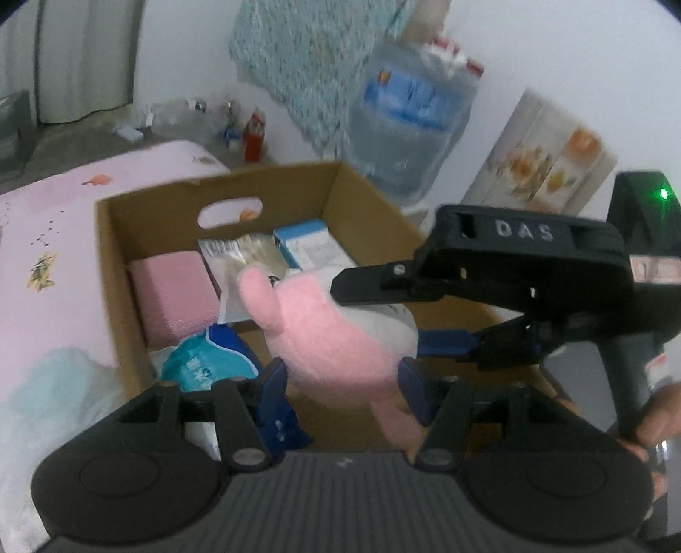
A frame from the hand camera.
The actual distance between the cardboard box seen at x=370, y=192 and the hanging plastic bag seen at x=409, y=115 is close to 355mm.
The actual distance between the spot at x=467, y=165 and the blue-and-white carton seen at x=313, y=247 is close to 558mm.
The actual distance between the spot at x=367, y=33 and the spot at x=382, y=98 is close to 463mm.
